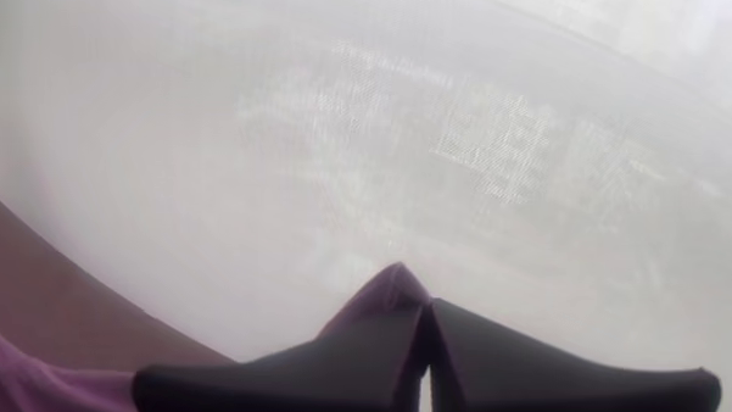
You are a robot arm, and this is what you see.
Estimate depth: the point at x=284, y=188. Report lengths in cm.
32.6 centimeters
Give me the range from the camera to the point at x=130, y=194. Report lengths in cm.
30.6 centimeters
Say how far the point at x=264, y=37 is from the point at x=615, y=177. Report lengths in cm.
29.6 centimeters
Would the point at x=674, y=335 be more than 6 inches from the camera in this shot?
yes
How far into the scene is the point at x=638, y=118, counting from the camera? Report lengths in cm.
26.3 centimeters
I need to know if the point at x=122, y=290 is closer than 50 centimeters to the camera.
yes
